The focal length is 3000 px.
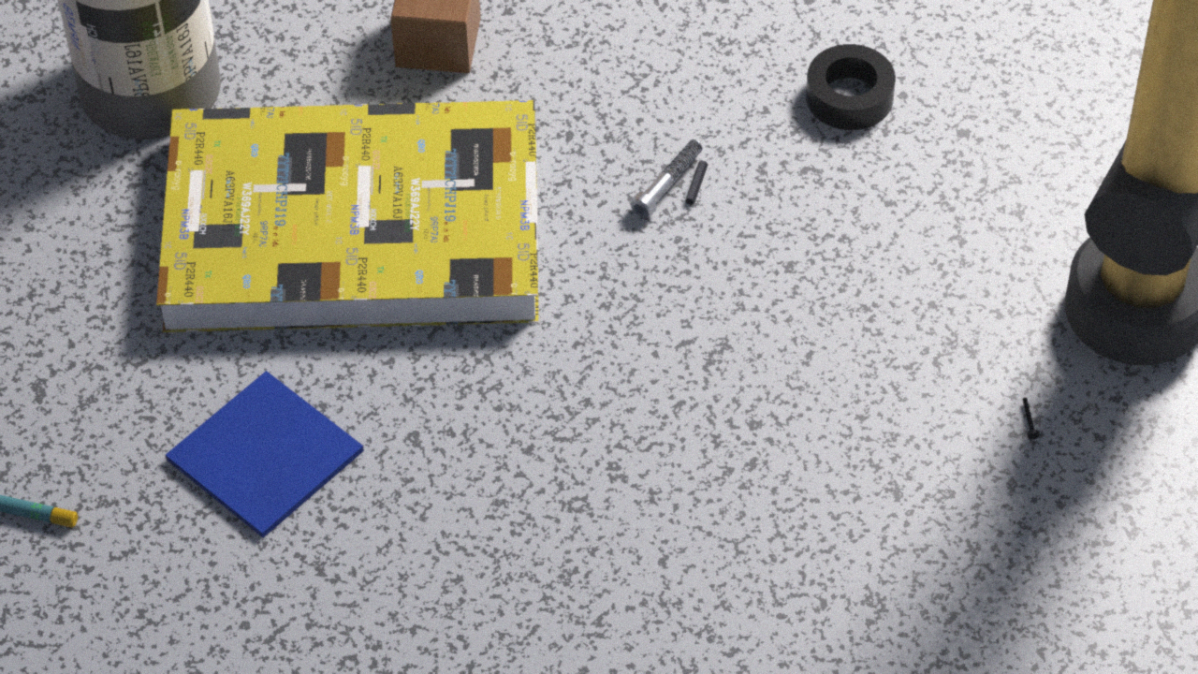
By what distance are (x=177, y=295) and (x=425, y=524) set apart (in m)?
0.206

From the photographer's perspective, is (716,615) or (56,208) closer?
(716,615)

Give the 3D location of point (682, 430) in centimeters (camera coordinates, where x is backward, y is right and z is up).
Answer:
(-170.2, 4.8, -5.3)

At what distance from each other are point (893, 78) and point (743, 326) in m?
0.201

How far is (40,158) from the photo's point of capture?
6.005 feet

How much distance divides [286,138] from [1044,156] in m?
0.460

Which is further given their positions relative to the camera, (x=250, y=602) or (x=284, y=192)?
(x=284, y=192)

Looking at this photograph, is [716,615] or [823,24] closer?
[716,615]

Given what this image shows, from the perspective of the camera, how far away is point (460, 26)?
1.834 m

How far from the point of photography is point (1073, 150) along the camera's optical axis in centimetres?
182.5

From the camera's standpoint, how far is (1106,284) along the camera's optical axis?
171.3 centimetres

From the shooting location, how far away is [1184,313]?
170.5cm

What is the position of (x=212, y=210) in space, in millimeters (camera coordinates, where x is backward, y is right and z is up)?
(-1770, -228, 75)

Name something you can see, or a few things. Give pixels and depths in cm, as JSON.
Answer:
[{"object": "tile", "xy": [264, 453], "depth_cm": 168.9}]

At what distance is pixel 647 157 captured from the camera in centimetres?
182.5

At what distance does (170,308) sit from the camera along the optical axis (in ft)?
5.687

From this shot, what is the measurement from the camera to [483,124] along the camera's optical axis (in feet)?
5.929

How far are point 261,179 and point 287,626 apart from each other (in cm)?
29.8
